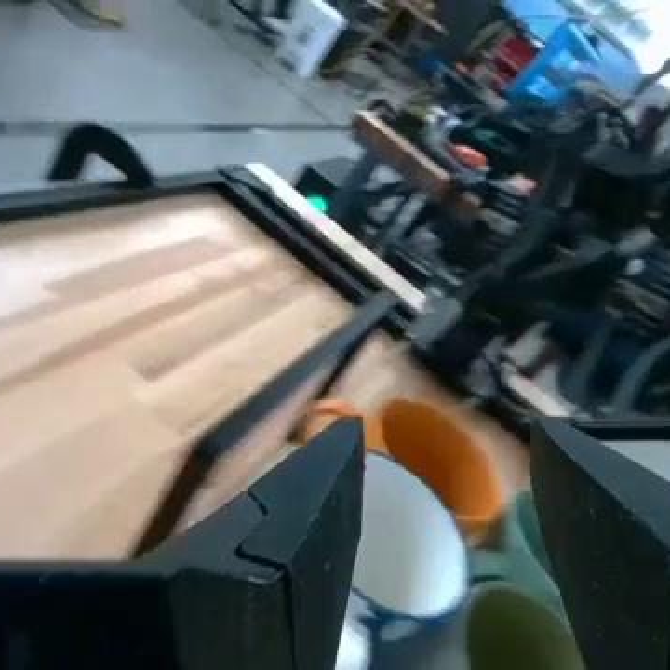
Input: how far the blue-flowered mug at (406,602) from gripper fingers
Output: The gap from the gripper tips to the blue-flowered mug at (406,602) is around 14.8 cm.
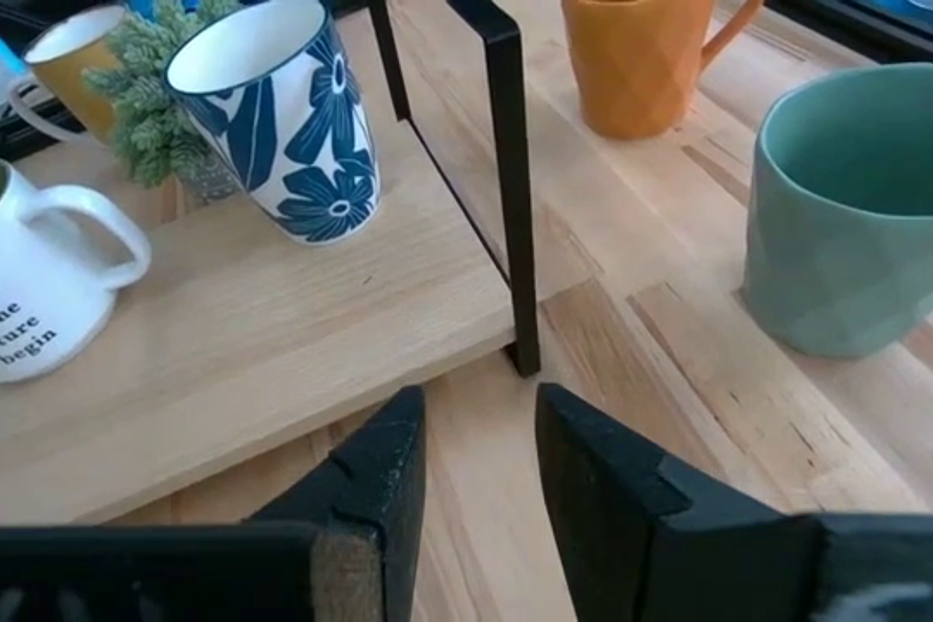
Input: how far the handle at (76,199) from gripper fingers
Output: The gap from the gripper tips to the handle at (76,199) is around 26.5 cm.
